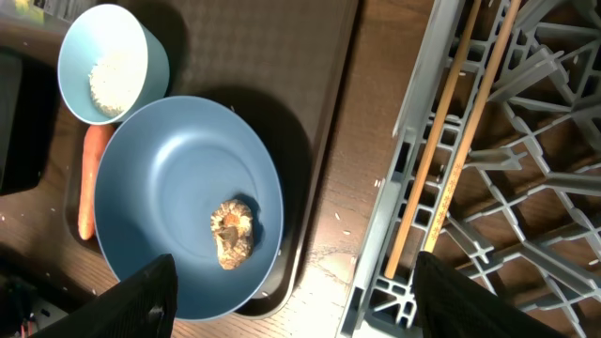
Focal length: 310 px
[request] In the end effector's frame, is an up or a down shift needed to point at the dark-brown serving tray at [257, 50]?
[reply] In the tool frame, pointing straight at the dark-brown serving tray at [257, 50] requires the gripper to move up.
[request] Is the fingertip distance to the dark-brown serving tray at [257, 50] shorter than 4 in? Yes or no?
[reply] No.
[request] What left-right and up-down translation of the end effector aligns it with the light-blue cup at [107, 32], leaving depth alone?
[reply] Lining up the fingers on the light-blue cup at [107, 32] means moving them 8.1 in to the left and 2.7 in up.
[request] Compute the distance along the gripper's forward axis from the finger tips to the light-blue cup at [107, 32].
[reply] To be level with the light-blue cup at [107, 32], the gripper must still advance 11.1 in.
